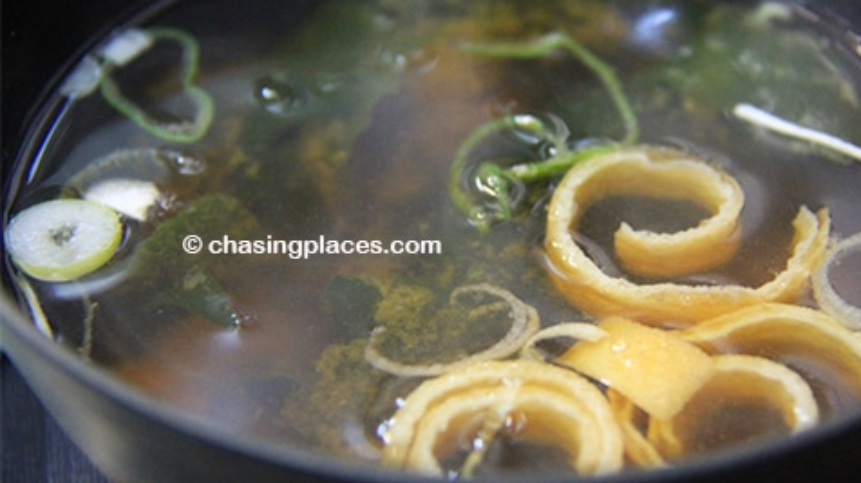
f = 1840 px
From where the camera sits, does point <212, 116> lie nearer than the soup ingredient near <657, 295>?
No

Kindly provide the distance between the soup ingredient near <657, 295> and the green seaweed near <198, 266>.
5.5 cm

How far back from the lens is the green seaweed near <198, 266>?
22.1 cm

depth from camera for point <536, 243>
22.2 cm

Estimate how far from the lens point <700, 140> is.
24.0 cm

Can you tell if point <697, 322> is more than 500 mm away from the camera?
No

